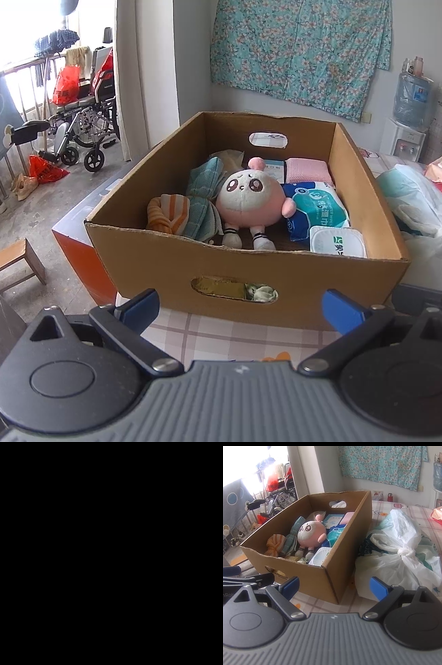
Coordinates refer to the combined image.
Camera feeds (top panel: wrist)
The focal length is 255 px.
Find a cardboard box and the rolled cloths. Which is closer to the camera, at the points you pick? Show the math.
Cardboard box: at (248, 268), depth ≈ 19.7 cm
Rolled cloths: at (184, 212), depth ≈ 30.4 cm
Compare the depths: 19.7 < 30.4
Closer to the camera: cardboard box
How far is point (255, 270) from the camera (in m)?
0.197
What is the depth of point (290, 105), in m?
1.752
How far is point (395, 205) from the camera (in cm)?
29.2
